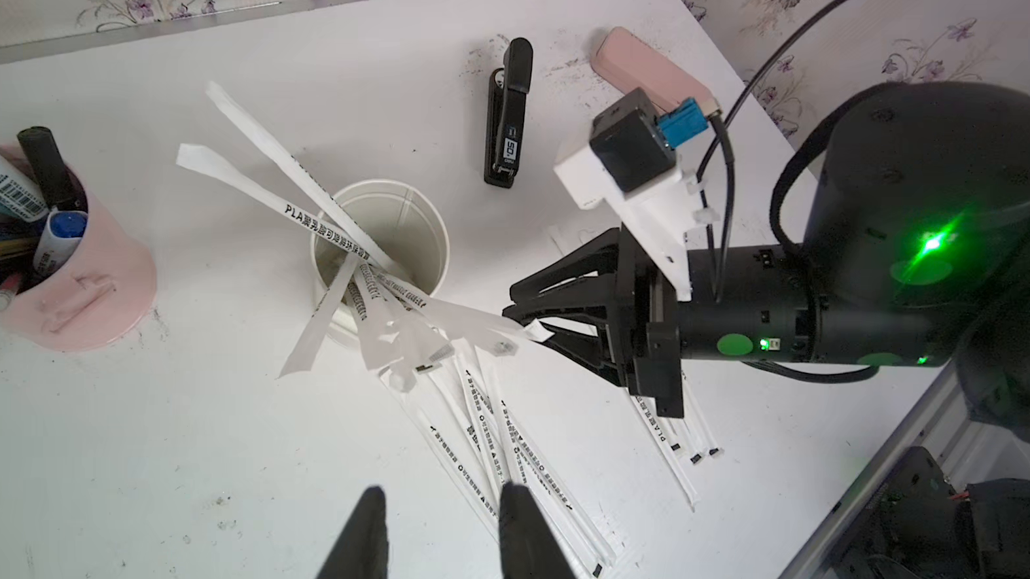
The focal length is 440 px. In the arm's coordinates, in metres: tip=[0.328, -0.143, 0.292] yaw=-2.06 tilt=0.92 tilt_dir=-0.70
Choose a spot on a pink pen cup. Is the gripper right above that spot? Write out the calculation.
Pink pen cup: pixel (93, 300)
Going straight down, the gripper lands at: (357, 479)
Gap right in the image ≈ -0.177 m
Gap up in the image ≈ 0.097 m
Image right, in the arm's axes = (cos(yaw), sin(yaw)) = (cos(-2.06), sin(-2.06)) = (-0.470, -0.883)
Image up, in the arm's axes = (-sin(yaw), cos(yaw)) = (0.883, -0.470)
Move = gap right × image right + gap up × image up = -0.177 × (-0.470, -0.883) + 0.097 × (0.883, -0.470) = (0.169, 0.111) m
New position = tip + move = (0.328, -0.143) + (0.169, 0.111) = (0.497, -0.032) m
Length of the move = √(0.169² + 0.111²) = 0.202 m
Lined up (within 0.02 m)? 0.202 ≥ 0.02, so no
